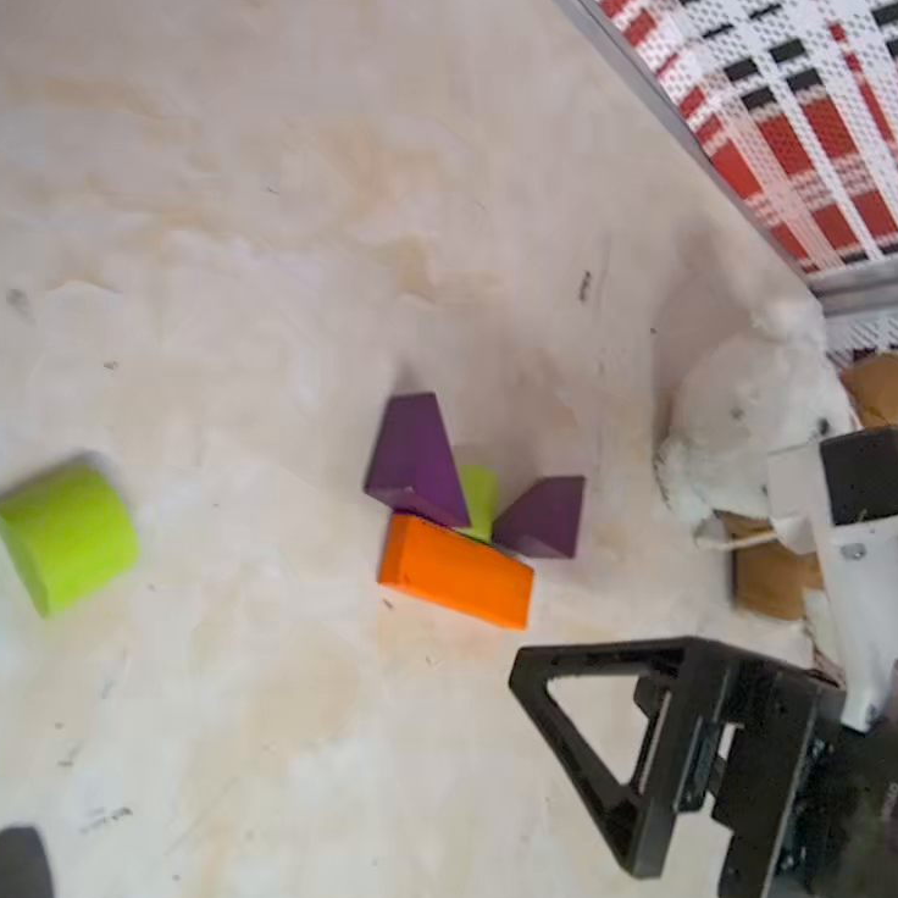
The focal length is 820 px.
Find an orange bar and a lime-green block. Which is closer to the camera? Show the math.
Orange bar: at (439, 565), depth ≈ 35.9 cm
Lime-green block: at (65, 525), depth ≈ 24.3 cm
Depths: 24.3 < 35.9
Closer: lime-green block
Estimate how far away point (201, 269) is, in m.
0.301
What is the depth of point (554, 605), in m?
0.443
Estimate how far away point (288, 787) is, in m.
0.312
